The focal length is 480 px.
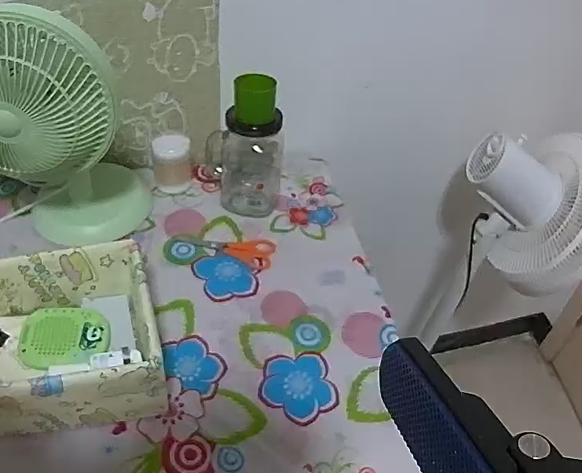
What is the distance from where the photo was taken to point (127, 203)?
628mm

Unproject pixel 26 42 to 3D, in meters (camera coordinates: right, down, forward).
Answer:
(-0.232, -0.176, 0.361)

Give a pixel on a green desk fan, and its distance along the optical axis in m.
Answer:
(26,106), 0.395 m

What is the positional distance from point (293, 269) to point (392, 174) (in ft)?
1.185

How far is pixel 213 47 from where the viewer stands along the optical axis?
2.074 ft

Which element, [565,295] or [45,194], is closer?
[45,194]

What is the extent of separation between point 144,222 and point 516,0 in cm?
70.2

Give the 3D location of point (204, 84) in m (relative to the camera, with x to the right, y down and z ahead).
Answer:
(-0.120, -0.220, 0.667)

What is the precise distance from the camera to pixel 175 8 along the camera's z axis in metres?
0.580

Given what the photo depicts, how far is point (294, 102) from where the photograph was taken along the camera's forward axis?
72.3cm

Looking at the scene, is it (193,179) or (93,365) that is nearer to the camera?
(93,365)

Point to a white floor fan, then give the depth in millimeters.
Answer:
(540, 208), 720 millimeters

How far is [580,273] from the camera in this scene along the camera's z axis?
0.673 metres

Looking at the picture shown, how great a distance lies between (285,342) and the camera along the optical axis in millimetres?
512

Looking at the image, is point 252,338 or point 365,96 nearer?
point 252,338

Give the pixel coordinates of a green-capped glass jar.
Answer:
(254, 153)

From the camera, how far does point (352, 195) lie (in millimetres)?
874

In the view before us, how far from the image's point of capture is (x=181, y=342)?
49.5 centimetres

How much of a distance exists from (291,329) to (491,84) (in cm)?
57.8

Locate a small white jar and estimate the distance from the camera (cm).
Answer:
(171, 163), 64.3 cm

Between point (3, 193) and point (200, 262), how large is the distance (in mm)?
340
